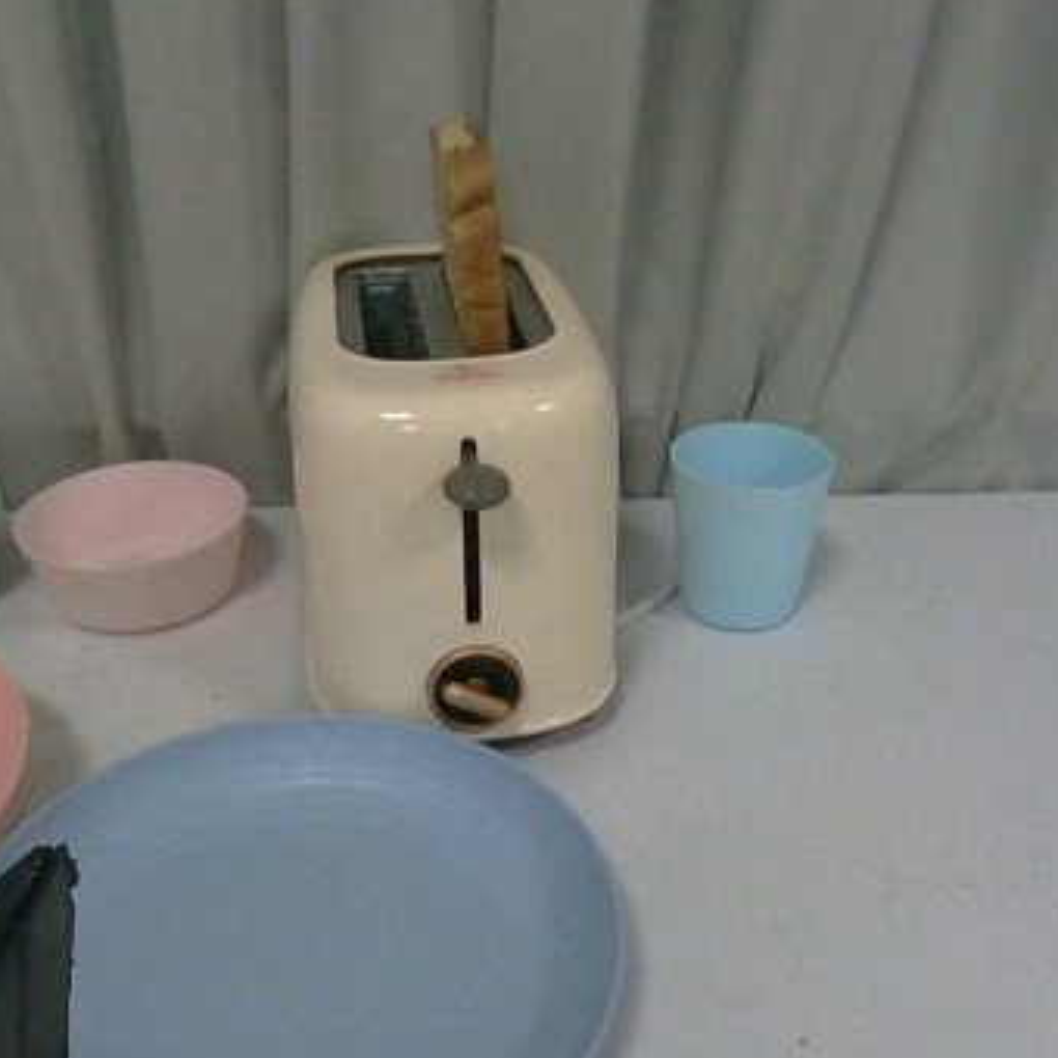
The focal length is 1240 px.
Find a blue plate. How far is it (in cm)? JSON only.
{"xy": [350, 978], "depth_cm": 41.4}
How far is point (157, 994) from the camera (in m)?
0.410
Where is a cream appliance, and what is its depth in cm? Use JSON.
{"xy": [452, 468], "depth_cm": 44.1}
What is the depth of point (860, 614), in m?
0.611
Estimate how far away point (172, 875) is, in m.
0.456
